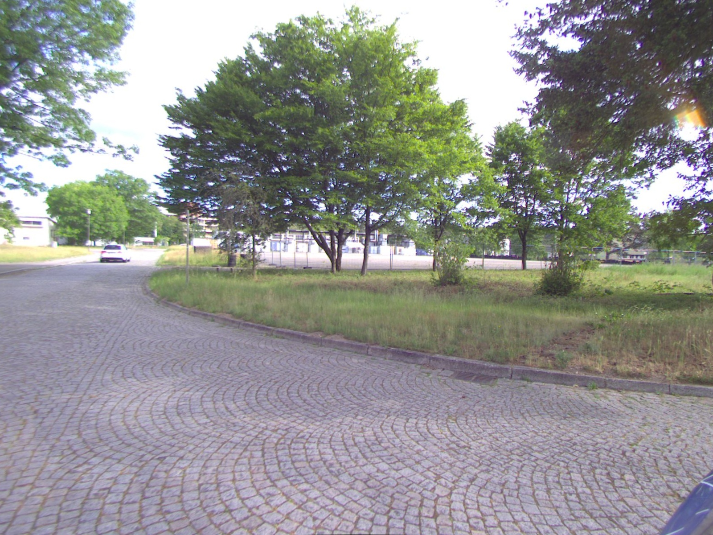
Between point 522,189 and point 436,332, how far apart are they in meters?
22.9

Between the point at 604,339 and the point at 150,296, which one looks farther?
the point at 150,296

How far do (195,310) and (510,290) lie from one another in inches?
381

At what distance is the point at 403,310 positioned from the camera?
905 centimetres

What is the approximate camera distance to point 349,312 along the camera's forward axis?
29.5 ft

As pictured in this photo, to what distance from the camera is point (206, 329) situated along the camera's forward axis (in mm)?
8262

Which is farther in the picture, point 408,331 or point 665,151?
point 665,151

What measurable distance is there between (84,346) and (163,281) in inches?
347

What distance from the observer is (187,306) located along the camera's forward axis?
1088 cm

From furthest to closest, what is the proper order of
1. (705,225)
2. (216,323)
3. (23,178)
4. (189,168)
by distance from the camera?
1. (23,178)
2. (189,168)
3. (705,225)
4. (216,323)

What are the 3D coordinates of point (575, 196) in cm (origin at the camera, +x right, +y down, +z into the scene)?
(1283, -401, 2590)

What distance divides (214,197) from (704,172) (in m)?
16.7

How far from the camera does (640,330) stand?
723cm

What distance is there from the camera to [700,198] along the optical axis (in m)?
10.9

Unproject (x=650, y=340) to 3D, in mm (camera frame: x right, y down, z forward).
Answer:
(4334, 1040, 6507)

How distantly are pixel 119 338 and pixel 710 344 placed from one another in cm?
865

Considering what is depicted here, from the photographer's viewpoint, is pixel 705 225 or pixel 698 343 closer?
pixel 698 343

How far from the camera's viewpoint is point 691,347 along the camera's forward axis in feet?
20.3

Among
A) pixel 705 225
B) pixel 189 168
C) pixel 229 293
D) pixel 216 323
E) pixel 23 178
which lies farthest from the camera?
pixel 23 178

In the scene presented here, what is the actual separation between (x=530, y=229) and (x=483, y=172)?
280 inches

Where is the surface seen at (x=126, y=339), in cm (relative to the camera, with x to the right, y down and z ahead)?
(-359, 107, 694)

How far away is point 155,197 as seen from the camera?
20787 mm

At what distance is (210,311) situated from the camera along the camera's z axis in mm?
9957
